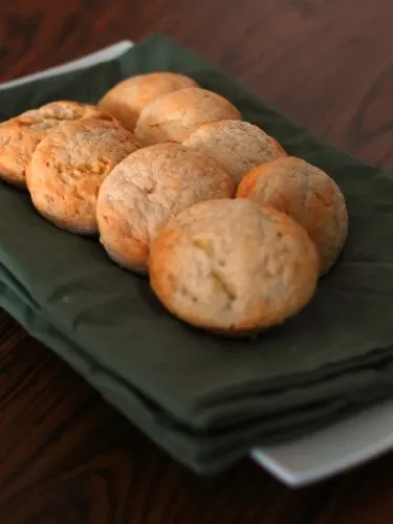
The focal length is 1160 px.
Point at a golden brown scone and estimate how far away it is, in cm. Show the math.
Location: (233, 265)
Edge pixels: (149, 261), (317, 271)
Apparent size = √((317 − 149)² + (271 − 261)²) = 168 px
Physical size ≈ 6.5 cm
Depth = focal length × physical size / apparent size = 1160 × 6.5 / 168 = 44.9 cm
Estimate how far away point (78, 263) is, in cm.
48.7
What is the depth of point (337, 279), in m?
0.498
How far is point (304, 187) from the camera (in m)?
0.495
